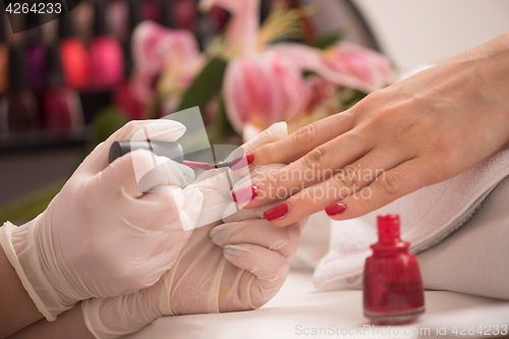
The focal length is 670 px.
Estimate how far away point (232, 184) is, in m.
0.409
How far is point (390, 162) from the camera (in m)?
0.416
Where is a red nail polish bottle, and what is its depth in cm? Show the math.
Position in the image: (392, 278)
Endpoints: (388, 215), (395, 323)
Span in the image = √((395 − 388)² + (323 − 215)²) = 108 px
True span ≈ 5.4 cm
Distance = focal length × true span / span in the image = 670 × 5.4 / 108 = 33.5 cm
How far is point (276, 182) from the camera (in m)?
0.407
